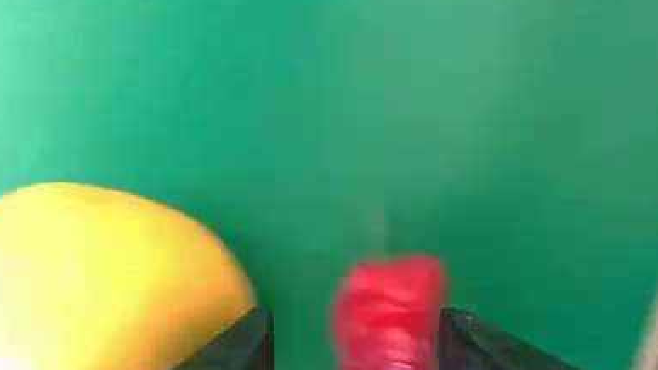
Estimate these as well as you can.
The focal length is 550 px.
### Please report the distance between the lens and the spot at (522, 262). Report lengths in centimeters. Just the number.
13.8

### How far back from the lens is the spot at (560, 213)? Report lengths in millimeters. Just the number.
138

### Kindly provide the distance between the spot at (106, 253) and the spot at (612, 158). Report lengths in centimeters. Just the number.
12.0

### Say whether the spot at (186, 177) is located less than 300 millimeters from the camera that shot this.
yes

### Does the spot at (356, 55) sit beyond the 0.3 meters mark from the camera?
no

